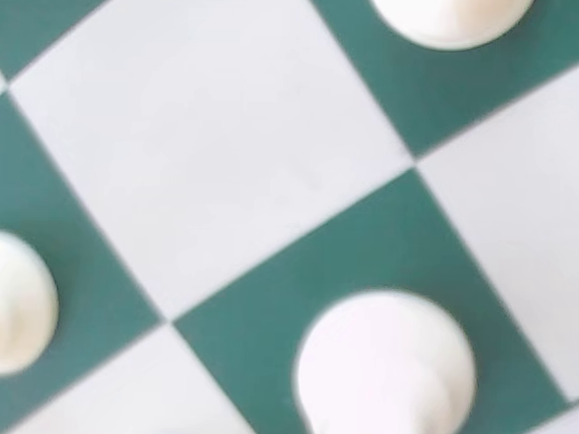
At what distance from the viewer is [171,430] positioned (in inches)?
5.54

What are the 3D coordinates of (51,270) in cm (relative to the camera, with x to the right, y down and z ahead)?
(-3.2, 0.6, 13.7)

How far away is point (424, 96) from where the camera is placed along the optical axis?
0.403 feet

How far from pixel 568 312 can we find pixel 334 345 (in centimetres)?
2.9

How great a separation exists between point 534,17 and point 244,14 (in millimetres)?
33

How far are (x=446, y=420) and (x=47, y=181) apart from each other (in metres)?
0.058

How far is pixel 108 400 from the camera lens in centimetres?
14.1

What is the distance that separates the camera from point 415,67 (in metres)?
0.122

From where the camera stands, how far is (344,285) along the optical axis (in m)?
0.131

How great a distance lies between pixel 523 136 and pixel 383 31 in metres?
0.020

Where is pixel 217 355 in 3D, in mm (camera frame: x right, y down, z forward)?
(-9, 17, 137)

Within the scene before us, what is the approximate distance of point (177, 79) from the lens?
12.7cm

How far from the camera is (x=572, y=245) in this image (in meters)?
0.125

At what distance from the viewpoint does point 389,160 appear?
0.413ft

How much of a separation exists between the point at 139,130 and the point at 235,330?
1.11 inches

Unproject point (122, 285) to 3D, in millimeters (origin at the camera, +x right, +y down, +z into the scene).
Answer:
(-22, 8, 136)

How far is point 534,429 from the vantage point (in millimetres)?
133

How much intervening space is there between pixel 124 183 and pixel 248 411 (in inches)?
1.33
